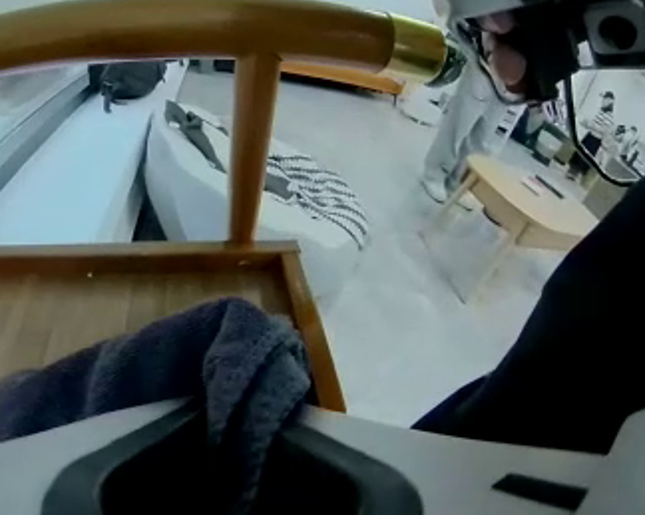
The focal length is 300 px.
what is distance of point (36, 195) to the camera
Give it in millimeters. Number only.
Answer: 472
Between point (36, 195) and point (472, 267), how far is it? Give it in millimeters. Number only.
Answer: 1763
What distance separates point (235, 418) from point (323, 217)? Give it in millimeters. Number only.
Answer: 1004
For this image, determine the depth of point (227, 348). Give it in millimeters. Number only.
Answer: 98
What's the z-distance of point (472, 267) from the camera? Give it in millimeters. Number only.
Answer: 1538
